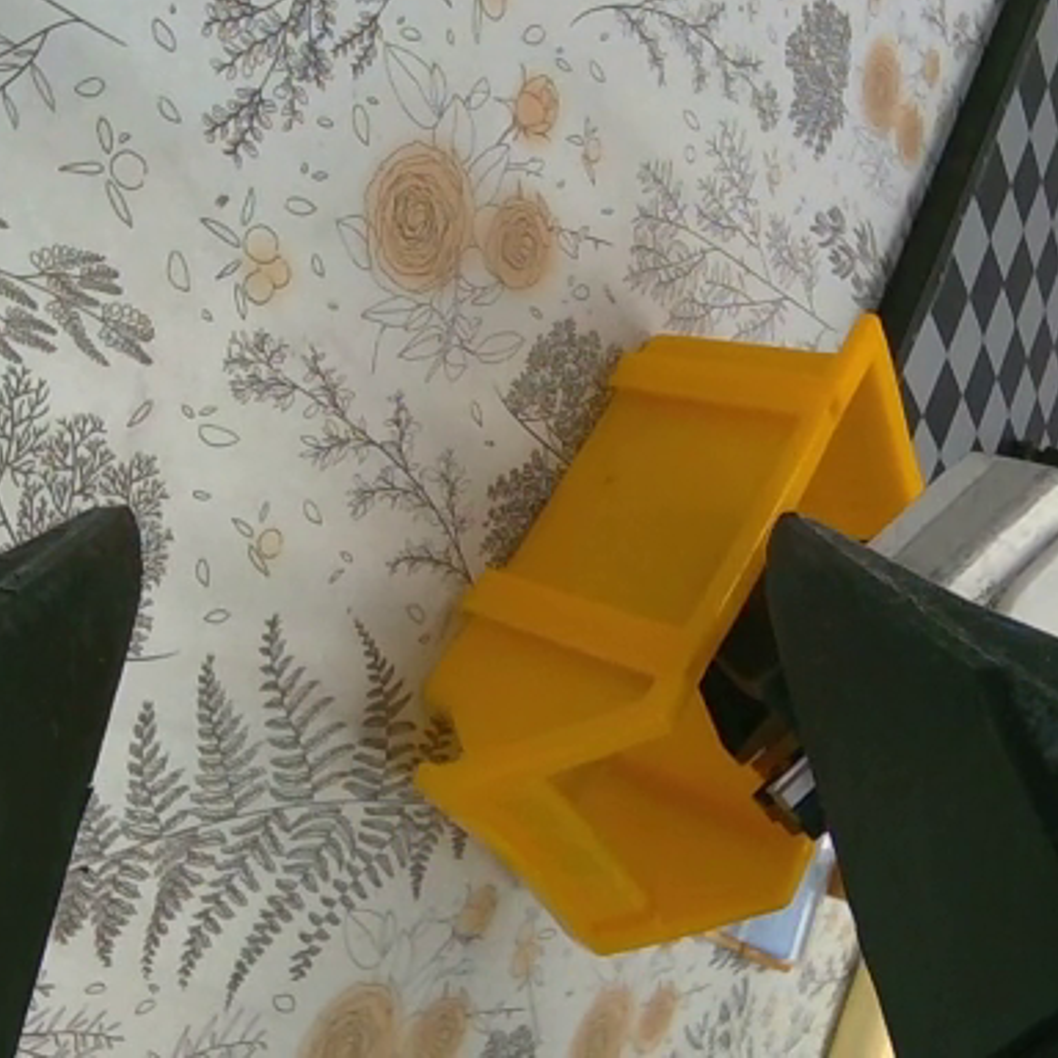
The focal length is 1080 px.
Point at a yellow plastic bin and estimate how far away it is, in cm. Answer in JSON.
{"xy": [635, 560], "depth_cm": 30.3}
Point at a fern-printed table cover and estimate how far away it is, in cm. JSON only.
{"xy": [183, 128], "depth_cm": 23.1}
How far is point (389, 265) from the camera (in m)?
0.280
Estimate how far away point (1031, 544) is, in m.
0.198
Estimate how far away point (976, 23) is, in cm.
54.8
